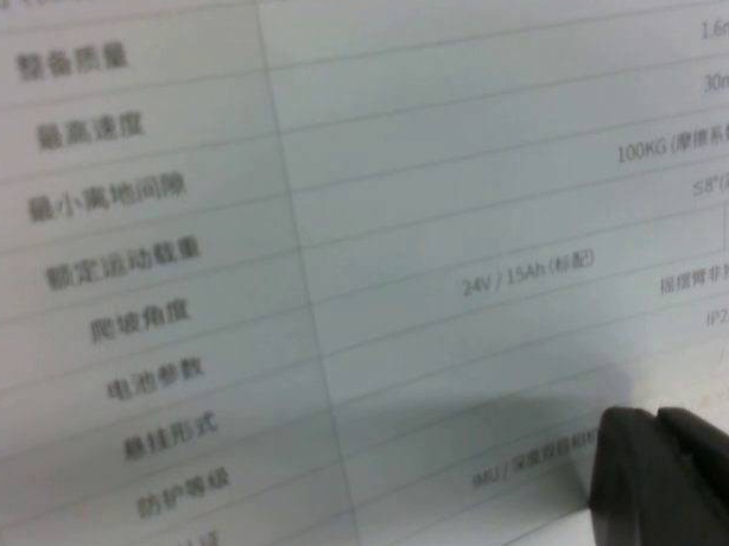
> camera distance: point (272, 459) less than point (691, 405)?
Yep
> the camera and point (519, 273) more than 7 inches apart?
Nope
> I need the actual distance from point (272, 459) to point (196, 321), not the on-screen one. A rough figure will do. Don't use digits.
One inch
> Point (712, 145) or point (196, 321): which one is nearer the camera?
Point (196, 321)
> Distance of point (169, 13) relative to point (712, 145)? A rough figure will do. Don't use digits.
Three inches
> Let me know the depth of point (482, 99). A rough figure will do. Don't use digits.
Four inches
> Where along the depth axis is point (169, 13), counting from the camera? A rough figure will do. Don't use digits.
Four inches
> Find the distance between point (482, 99) and point (519, 273). A rough figure will do. Don't use digits.
One inch
